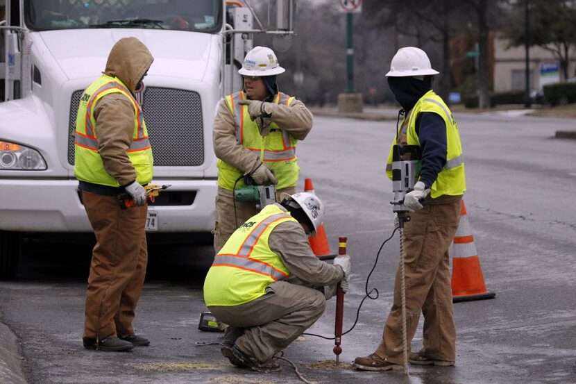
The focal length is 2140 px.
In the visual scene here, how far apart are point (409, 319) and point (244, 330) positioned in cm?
100

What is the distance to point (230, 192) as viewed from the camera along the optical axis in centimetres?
1493

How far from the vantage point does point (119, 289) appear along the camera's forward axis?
532 inches

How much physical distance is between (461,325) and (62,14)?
619cm

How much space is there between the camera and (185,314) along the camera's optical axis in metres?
16.3

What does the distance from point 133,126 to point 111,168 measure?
371 mm

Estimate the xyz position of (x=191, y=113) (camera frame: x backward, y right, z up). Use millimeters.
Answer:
(-18250, -821, 670)

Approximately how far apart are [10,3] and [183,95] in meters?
3.07

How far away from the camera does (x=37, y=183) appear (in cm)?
1758

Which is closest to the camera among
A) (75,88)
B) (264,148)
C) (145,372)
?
(145,372)

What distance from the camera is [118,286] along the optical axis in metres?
13.5

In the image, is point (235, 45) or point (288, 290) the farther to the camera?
point (235, 45)

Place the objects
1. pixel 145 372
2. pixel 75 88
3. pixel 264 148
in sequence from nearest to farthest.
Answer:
pixel 145 372
pixel 264 148
pixel 75 88

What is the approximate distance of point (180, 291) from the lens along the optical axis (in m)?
18.4

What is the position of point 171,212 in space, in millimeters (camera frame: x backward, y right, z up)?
(-17859, -978, -174)

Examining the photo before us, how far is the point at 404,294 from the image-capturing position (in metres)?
12.7

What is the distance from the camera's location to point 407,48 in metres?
13.1

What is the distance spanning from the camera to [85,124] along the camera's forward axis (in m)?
13.5

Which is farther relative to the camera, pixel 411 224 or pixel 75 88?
pixel 75 88

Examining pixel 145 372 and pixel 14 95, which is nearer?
pixel 145 372

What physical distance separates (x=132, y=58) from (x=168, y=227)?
14.7ft

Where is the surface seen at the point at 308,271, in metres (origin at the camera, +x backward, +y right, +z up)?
(-12.48, 0.12, -0.47)

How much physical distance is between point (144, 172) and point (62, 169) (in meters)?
4.06
